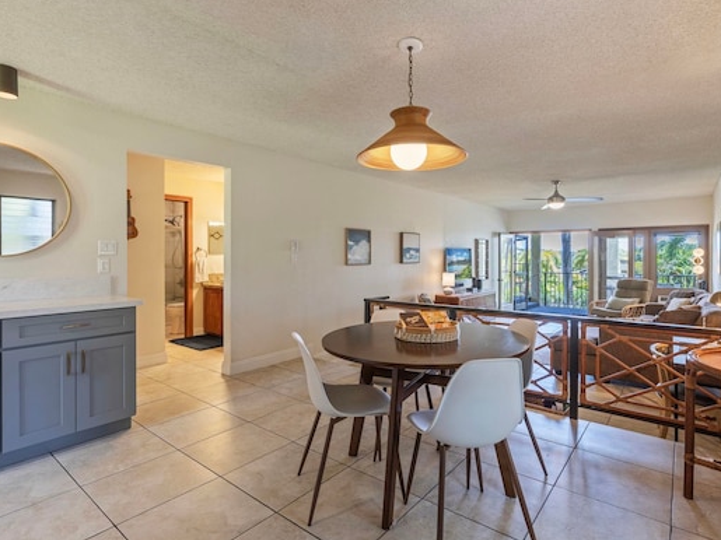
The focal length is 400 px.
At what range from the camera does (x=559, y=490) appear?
200 cm

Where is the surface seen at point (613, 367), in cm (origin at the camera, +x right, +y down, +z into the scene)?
(261, 100, 392)

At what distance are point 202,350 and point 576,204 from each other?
766cm

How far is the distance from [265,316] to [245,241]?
85cm

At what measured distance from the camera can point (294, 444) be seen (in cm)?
261

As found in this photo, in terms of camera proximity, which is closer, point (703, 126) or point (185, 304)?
point (703, 126)

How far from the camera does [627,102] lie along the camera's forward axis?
2.87 metres

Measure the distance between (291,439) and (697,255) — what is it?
799 centimetres

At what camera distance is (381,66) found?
240 cm

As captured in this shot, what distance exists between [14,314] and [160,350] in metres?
2.29

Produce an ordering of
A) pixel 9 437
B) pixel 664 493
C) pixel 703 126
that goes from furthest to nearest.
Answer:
pixel 703 126 → pixel 9 437 → pixel 664 493

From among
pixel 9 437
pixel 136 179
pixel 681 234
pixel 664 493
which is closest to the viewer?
pixel 664 493

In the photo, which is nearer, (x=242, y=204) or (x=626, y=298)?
(x=242, y=204)

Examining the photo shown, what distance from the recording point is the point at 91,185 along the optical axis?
3.19 m

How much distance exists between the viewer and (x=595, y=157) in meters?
4.44

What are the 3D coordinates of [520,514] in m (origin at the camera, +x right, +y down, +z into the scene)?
(0.75, 1.15, 1.82)

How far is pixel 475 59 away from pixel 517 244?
8041 mm

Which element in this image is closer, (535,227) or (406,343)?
(406,343)

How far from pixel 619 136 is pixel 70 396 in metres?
4.90

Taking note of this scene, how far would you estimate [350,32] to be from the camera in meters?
2.06

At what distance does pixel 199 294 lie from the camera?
19.9 feet

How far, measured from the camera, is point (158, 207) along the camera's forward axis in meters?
4.52

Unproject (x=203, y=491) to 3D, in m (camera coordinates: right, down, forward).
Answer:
(-0.81, 1.15, 2.14)
